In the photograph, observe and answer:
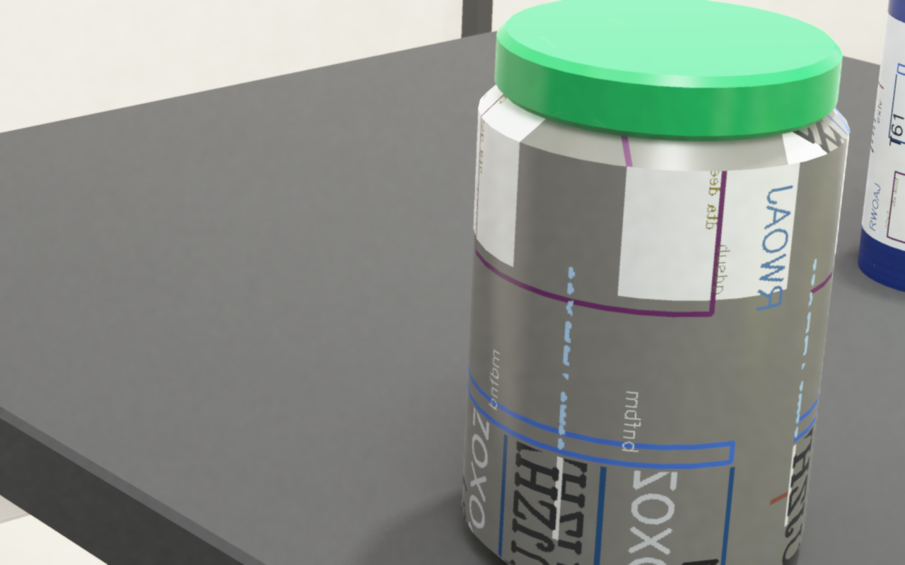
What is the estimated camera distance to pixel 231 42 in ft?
10.52

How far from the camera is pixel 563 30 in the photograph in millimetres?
460

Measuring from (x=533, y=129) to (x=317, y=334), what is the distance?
19.8 cm

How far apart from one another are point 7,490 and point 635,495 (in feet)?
0.68

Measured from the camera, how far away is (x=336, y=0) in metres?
3.31

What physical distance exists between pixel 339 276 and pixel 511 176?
0.23 metres

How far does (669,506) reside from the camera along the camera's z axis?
0.46 m

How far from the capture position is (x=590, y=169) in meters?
0.43

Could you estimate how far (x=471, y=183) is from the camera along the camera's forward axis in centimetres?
77.4

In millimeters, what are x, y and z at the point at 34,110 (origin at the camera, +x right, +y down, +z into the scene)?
(-648, -267, 3022)

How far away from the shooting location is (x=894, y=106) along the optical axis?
0.67 m

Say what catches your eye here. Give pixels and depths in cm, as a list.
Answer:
- jar (650, 282): 43.7 cm

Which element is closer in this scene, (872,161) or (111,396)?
(111,396)

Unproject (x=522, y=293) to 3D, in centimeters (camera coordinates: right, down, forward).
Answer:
(1.6, 0.3, 45.3)

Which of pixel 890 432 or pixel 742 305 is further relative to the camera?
pixel 890 432

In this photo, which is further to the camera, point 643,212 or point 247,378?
point 247,378

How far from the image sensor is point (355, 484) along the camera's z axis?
0.53 metres

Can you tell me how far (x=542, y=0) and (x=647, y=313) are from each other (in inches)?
125.95
